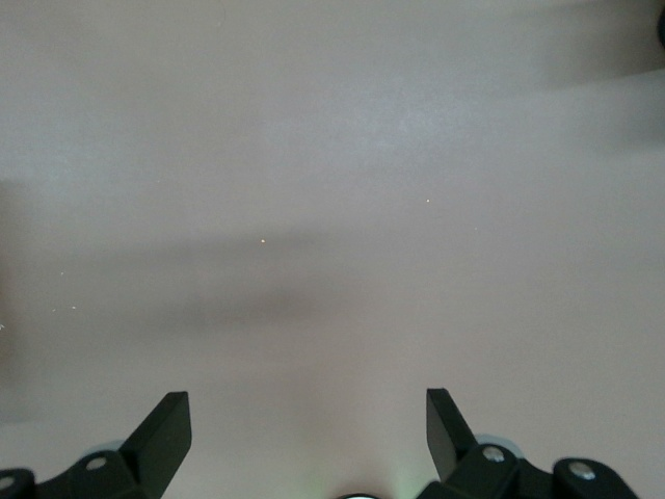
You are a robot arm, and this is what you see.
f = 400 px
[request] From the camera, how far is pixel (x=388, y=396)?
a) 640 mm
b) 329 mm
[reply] a
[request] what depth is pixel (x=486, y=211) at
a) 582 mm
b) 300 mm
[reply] a
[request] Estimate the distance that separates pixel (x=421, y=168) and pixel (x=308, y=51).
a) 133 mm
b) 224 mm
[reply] b
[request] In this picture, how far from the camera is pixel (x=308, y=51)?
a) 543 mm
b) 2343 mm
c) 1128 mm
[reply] a
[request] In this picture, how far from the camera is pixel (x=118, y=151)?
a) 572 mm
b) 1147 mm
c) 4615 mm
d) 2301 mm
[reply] a
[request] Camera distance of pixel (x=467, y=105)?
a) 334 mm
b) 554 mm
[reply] b
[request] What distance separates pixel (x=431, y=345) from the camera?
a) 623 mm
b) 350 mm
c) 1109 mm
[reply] a
